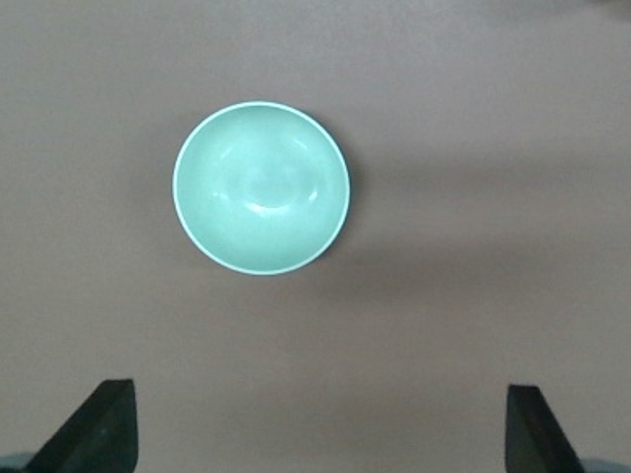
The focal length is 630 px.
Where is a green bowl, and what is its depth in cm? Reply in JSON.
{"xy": [262, 187], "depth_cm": 52.6}
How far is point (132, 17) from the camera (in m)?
0.513
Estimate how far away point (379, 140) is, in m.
0.527
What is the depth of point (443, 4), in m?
0.506
